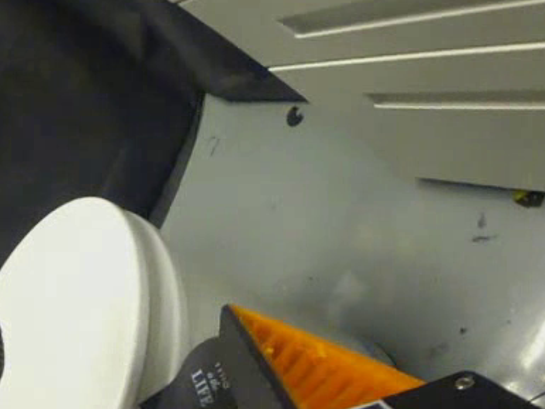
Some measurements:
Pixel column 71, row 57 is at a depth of 924 mm.
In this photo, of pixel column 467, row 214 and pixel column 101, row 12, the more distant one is pixel column 101, row 12.
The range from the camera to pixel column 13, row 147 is 863 mm.
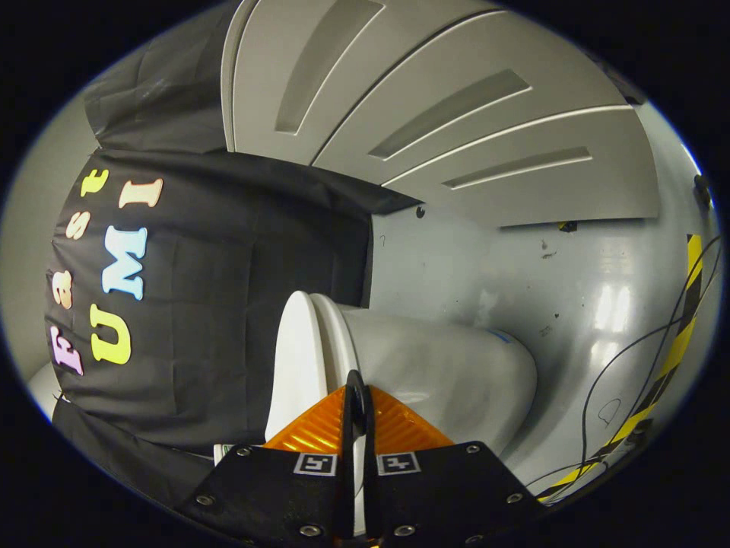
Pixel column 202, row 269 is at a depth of 838 mm.
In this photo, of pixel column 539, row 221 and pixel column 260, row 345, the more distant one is pixel column 260, row 345.
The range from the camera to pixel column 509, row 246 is 444 mm.
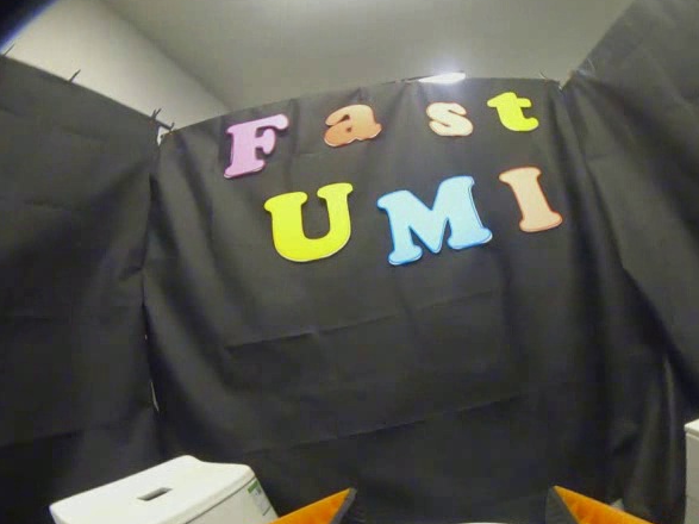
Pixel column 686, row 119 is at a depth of 747 mm.
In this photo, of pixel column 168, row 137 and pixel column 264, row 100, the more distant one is pixel column 264, row 100.
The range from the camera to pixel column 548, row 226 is 1162 mm.
